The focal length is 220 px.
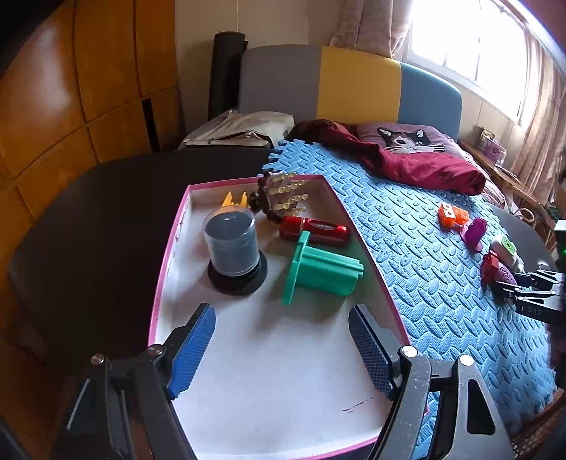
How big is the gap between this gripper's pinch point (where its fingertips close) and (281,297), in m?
0.061

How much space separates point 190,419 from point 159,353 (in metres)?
0.100

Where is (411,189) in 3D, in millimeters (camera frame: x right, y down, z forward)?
(247, -110, 347)

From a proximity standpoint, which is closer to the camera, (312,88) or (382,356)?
(382,356)

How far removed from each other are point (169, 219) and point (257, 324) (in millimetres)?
211

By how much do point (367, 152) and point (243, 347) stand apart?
0.417m

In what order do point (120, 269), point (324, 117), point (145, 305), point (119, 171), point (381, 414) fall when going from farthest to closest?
1. point (324, 117)
2. point (119, 171)
3. point (120, 269)
4. point (145, 305)
5. point (381, 414)

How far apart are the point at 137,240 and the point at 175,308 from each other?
5.81 inches

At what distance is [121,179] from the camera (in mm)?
407

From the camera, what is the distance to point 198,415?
0.116 meters

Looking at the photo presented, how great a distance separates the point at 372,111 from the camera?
772 millimetres

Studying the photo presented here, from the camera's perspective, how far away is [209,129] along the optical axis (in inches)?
26.34

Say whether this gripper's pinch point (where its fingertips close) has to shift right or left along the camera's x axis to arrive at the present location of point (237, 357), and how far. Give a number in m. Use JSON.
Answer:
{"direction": "left", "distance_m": 0.034}

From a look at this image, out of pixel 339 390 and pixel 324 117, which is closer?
pixel 339 390

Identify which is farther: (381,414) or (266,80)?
(266,80)

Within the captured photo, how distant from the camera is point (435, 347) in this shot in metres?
0.153

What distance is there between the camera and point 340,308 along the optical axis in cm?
18.4

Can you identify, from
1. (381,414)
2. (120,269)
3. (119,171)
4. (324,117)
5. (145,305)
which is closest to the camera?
(381,414)

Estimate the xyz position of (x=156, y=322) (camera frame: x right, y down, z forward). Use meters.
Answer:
(-0.097, 0.058, 0.142)

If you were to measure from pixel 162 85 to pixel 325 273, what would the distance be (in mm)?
1370

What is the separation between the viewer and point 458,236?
26.4 cm

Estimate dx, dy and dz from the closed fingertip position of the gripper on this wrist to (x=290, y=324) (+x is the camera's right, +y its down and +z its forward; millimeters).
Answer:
(8, 30, 43)

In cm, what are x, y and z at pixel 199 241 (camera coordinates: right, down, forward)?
(-9.3, -0.7, 23.5)

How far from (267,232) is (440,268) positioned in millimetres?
222

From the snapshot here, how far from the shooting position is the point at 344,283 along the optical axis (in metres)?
0.174

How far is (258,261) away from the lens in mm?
196

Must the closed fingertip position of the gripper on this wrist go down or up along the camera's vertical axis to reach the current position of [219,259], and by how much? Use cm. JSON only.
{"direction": "up", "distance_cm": 2.5}
